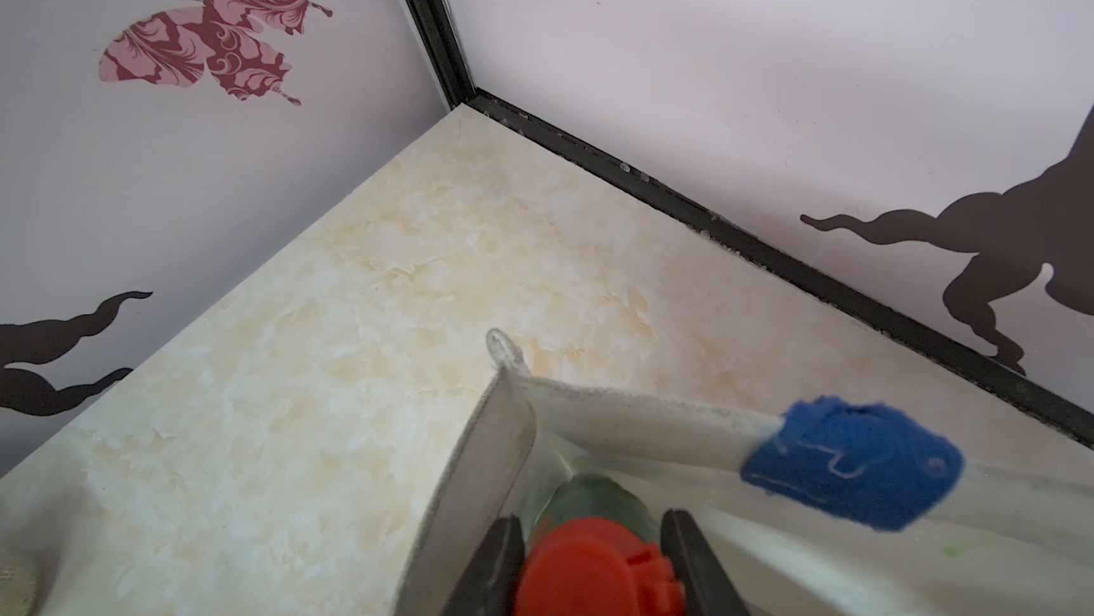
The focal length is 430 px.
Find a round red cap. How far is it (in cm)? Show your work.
Location: (592, 609)
Endpoints: (513, 604), (683, 604)
Apparent size = 683 - 513 = 170 px
Actual size ≈ 2.8 cm
Distance = focal length × actual size / apparent size = 430 × 2.8 / 170 = 7.1 cm
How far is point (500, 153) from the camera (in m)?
0.492
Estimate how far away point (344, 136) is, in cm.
50.5
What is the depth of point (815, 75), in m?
0.303
